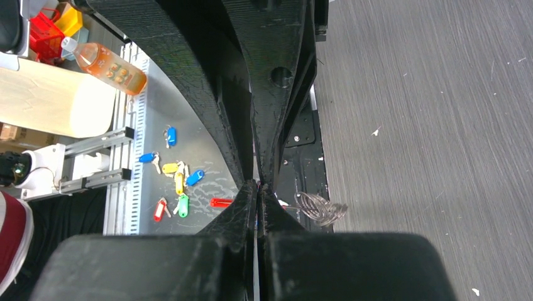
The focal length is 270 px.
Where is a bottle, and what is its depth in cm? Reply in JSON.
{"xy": [100, 63], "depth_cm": 64.7}
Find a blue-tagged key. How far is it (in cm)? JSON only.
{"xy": [197, 175], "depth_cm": 62.3}
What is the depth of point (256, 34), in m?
0.083
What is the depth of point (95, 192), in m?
0.779
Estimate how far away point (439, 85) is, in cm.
47.2
